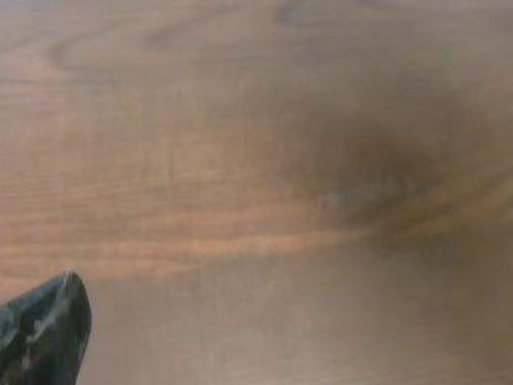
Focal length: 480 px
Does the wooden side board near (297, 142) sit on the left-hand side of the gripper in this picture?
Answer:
yes
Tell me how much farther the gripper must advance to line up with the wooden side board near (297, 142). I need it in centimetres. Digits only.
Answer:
32.7
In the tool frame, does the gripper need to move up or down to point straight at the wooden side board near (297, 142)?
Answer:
down
